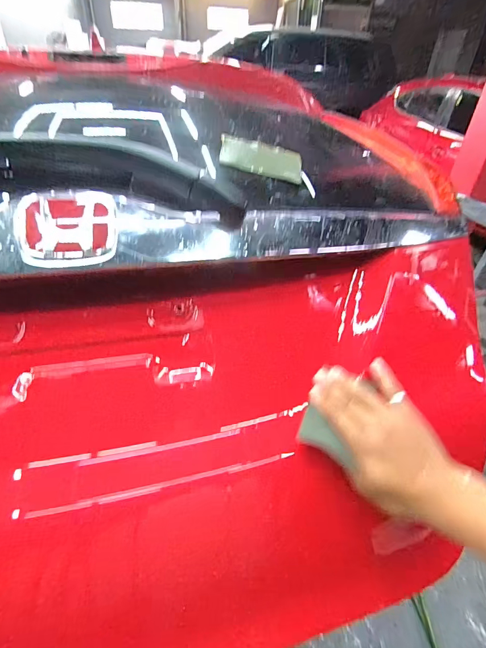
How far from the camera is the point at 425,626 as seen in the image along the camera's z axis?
1.18 m

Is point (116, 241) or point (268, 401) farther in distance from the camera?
point (268, 401)

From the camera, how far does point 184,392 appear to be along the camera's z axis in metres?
0.41

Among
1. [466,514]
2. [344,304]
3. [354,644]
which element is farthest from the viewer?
[354,644]

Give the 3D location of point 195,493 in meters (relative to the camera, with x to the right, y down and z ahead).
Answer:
(-0.049, 0.176, 0.366)

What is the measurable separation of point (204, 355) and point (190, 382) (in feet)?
0.12

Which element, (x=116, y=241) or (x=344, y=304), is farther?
(x=344, y=304)

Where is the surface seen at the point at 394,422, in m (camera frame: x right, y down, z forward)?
(0.163, 0.107, 0.382)

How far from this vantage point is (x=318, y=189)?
501 mm

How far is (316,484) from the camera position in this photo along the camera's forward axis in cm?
38.9

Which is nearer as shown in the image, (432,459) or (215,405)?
(432,459)

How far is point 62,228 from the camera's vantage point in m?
0.36

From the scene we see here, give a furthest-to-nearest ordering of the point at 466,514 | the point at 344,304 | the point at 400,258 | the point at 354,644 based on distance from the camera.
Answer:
the point at 354,644
the point at 400,258
the point at 344,304
the point at 466,514

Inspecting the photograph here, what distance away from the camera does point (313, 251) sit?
1.456 ft

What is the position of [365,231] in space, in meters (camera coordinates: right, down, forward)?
(0.169, -0.128, 0.487)

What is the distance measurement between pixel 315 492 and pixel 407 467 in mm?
101

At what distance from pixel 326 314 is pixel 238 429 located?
180mm

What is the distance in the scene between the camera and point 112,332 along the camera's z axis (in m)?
0.42

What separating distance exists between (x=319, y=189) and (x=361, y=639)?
1387 mm

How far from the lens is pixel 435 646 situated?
3.783 feet

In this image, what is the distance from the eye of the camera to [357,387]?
0.42 m

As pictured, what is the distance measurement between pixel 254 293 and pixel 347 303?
0.413 feet

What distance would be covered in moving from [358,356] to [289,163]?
29.3cm
